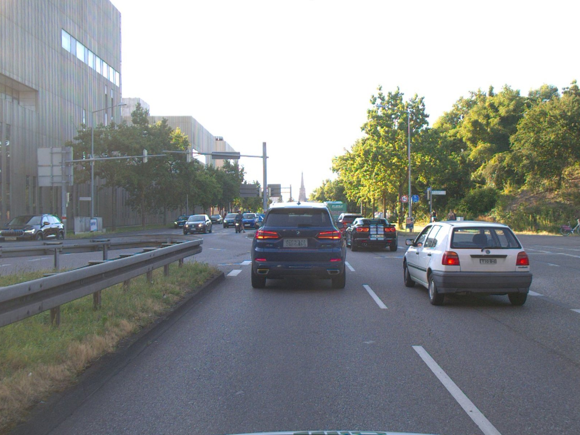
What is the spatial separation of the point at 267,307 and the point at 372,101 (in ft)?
152

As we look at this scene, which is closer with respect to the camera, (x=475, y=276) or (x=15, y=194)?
(x=475, y=276)

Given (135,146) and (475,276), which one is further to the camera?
(135,146)

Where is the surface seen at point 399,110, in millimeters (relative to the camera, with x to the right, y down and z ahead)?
(9648, -8985, 51254)

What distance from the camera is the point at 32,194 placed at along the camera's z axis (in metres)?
52.5

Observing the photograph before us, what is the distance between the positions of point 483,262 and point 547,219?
128 feet

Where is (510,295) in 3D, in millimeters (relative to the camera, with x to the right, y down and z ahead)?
(3524, 1186, 9240)

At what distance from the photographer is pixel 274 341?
7.38 metres

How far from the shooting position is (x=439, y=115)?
76944 mm

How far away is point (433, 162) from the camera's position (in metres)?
48.1

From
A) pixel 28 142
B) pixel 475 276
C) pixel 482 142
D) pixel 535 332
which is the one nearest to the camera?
pixel 535 332

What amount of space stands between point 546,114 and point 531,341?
4674 cm

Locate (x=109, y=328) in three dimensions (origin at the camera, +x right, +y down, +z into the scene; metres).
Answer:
(-2.08, 1.22, 6.82)

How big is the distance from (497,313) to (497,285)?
0.47 m

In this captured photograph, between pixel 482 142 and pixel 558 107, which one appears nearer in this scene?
pixel 558 107

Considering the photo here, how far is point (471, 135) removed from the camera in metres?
63.7

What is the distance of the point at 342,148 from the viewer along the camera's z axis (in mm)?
62802

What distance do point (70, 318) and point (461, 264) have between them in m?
5.83

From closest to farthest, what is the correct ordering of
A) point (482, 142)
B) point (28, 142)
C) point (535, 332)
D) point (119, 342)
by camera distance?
point (119, 342) → point (535, 332) → point (28, 142) → point (482, 142)

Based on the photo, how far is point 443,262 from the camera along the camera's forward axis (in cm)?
967

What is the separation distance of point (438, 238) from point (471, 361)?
15.3 ft

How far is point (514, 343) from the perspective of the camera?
7288mm

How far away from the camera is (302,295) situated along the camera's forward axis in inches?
448
